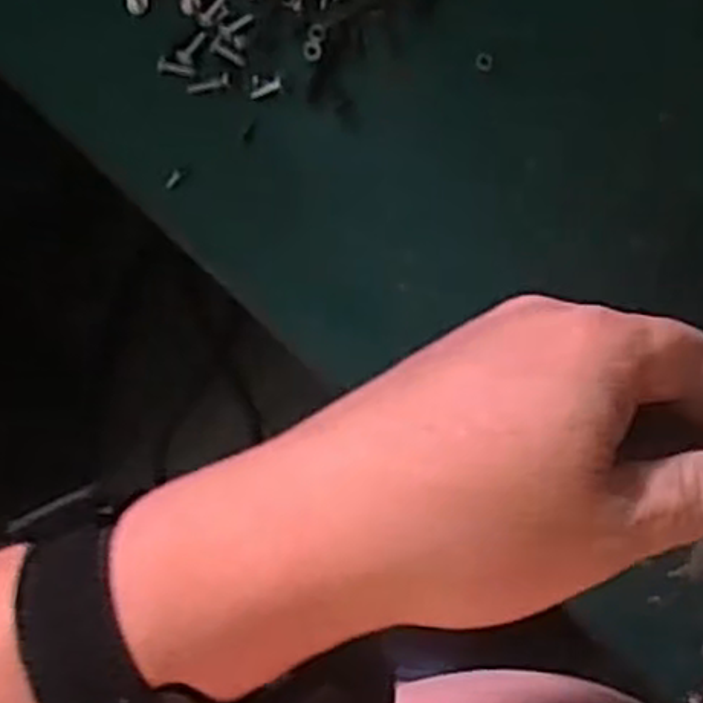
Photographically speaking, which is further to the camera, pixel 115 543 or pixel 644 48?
pixel 644 48

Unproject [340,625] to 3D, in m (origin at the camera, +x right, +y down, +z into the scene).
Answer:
(-0.002, 0.058, 0.229)

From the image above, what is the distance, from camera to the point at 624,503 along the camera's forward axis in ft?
0.755

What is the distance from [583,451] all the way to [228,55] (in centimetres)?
25.8

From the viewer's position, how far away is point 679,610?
40.4 centimetres

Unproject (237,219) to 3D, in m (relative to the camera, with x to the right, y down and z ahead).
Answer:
(-0.042, -0.051, 0.417)

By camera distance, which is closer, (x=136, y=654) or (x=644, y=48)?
(x=136, y=654)

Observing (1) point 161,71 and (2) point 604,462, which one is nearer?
(2) point 604,462

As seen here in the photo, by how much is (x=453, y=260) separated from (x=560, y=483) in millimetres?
200

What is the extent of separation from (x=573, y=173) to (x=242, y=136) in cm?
12.9

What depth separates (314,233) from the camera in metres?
0.415

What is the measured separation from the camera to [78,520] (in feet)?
0.795

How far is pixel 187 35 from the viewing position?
1.377ft

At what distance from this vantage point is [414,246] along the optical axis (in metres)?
0.414

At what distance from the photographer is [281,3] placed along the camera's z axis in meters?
0.418

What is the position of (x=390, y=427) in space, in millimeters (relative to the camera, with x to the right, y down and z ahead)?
(9, 16, 230)

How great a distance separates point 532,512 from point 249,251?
22.1cm

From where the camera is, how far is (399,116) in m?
0.415

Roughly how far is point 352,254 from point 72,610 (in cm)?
21.2

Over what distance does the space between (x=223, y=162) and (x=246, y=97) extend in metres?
0.027

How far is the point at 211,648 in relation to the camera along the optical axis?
22.6 centimetres
